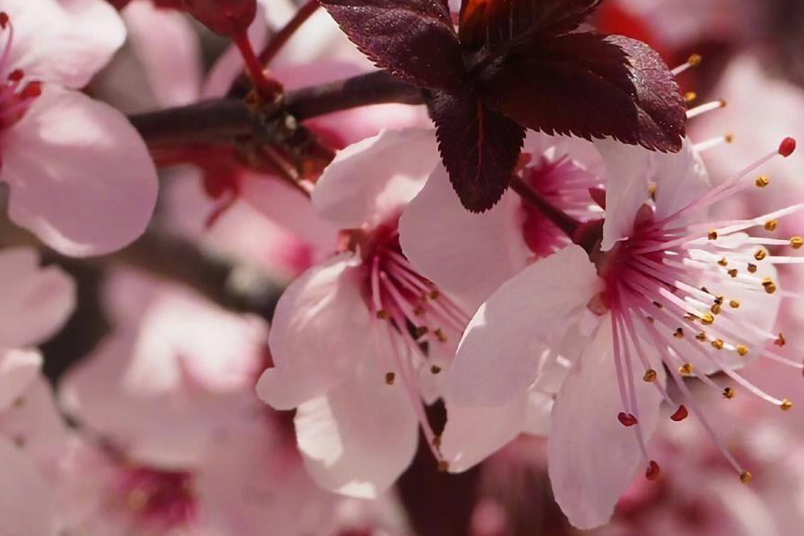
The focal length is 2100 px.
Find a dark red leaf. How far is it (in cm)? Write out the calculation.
Location: (592, 91)
Edge pixels: (485, 81), (683, 106)
Apparent span = √((683 - 485)² + (106 - 81)²) = 200 px
Actual span ≈ 1.1 cm
Depth = focal length · actual span / apparent span = 2100 · 1.1 / 200 = 11.6 cm
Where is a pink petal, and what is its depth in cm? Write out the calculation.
Location: (520, 332)
Edge pixels: (451, 406), (581, 247)
Apparent span = √((581 - 451)² + (406 - 247)²) = 205 px
Actual span ≈ 1.1 cm
Depth = focal length · actual span / apparent span = 2100 · 1.1 / 205 = 11.3 cm
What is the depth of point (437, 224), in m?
0.112
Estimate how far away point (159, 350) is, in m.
0.155
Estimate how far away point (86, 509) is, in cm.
16.6
